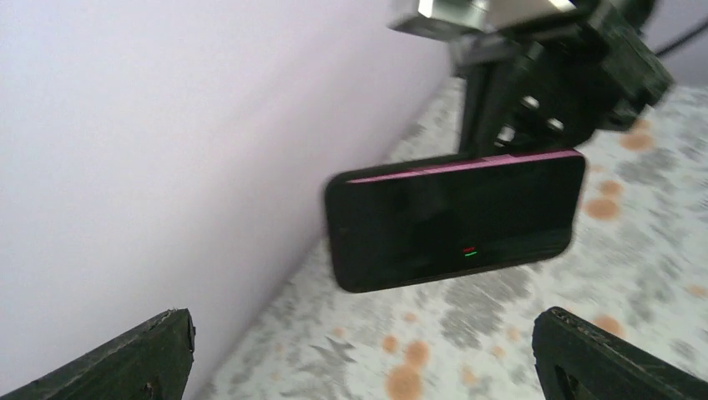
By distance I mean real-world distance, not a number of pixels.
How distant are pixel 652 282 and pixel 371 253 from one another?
0.408m

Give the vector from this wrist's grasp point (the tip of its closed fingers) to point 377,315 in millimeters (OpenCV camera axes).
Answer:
(30, 132, 422)

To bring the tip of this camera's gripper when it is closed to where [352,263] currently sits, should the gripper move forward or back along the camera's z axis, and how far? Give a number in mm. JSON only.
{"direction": "forward", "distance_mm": 108}

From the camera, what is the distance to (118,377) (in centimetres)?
6.7

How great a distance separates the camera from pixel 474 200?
197 millimetres

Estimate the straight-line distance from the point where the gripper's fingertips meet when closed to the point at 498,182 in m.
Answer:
0.132

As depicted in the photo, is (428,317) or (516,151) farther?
(428,317)

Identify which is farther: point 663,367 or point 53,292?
point 53,292

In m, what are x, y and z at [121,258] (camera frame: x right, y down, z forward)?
(-0.272, 0.070, 0.417)

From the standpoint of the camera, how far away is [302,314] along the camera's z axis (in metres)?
0.564

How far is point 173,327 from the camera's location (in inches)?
3.36

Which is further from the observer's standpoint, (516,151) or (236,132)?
(236,132)

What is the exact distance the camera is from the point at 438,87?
2.740 ft

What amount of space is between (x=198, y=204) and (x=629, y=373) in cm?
48.1

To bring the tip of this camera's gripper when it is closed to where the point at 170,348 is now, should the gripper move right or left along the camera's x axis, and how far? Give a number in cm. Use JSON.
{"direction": "left", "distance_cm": 4.5}

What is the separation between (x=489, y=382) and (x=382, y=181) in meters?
0.344

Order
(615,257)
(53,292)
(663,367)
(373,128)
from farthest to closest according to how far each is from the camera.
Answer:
(373,128) > (615,257) > (53,292) > (663,367)

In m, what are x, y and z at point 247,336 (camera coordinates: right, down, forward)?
(-0.172, 0.219, 0.574)

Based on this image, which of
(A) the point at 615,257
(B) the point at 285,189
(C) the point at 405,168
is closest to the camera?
(C) the point at 405,168

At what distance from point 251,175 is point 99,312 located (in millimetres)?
245

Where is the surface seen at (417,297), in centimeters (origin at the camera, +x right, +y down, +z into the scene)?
(8.7, 14.1, 51.3)

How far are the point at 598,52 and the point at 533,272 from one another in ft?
1.229

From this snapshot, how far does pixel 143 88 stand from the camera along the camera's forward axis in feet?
1.272

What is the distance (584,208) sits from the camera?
512 millimetres

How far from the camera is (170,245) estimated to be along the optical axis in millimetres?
457

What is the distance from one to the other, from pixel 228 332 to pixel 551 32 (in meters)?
0.567

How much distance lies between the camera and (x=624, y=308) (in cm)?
41.2
